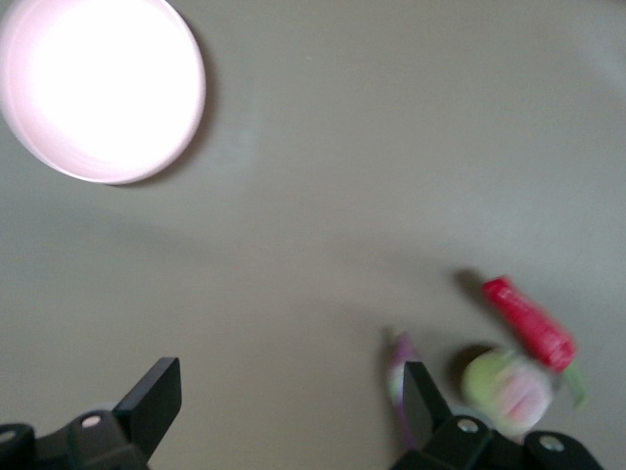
Prompt: Swiping the red chili at (551, 343) away from the gripper: left or right, from the camera's view?
Response: right

Prompt: Measured horizontally, which side edge of the photo is a shorter distance from the red chili at (551, 343): left or right?
Response: right

